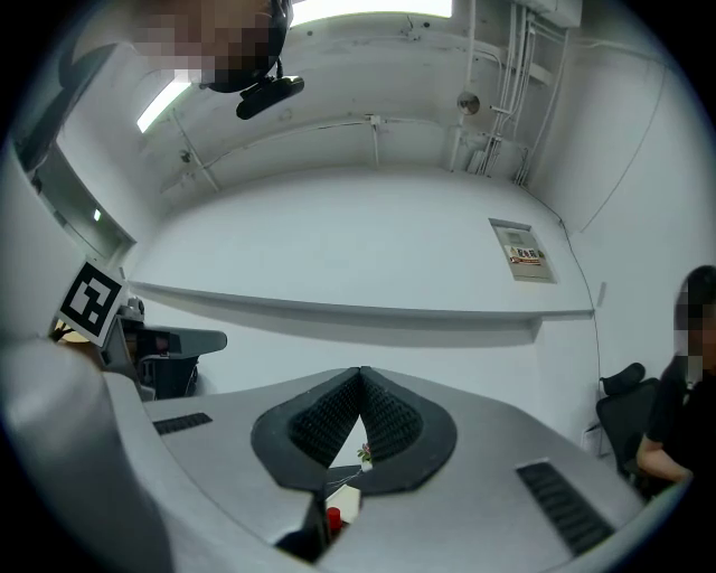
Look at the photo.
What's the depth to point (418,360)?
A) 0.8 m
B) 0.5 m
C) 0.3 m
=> A
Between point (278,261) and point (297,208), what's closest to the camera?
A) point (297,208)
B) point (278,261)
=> B
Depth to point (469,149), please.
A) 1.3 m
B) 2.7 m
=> A
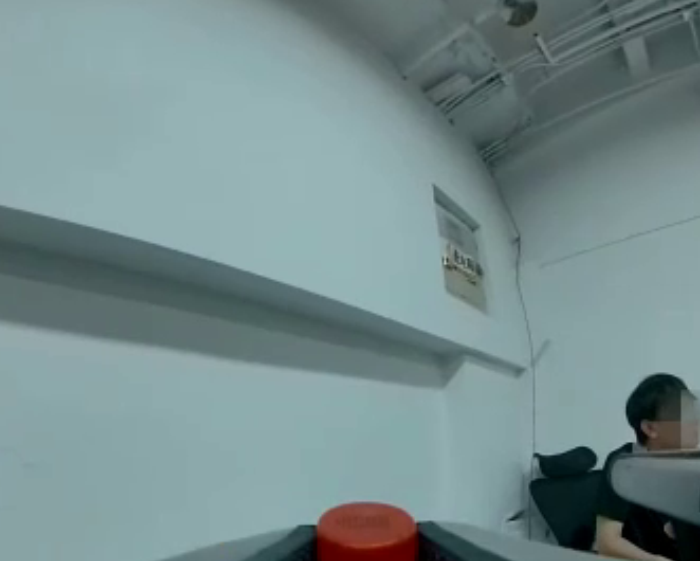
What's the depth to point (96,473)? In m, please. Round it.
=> 0.5 m
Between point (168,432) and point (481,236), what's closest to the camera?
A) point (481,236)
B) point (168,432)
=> B
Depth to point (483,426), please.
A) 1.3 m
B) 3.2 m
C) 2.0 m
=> A
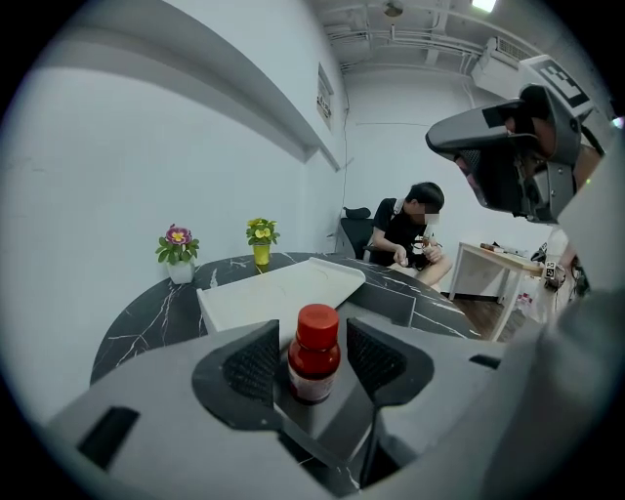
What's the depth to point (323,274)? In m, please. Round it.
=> 0.3 m
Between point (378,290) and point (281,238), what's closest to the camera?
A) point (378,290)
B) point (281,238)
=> A
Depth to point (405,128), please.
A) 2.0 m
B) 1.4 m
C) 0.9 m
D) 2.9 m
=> B
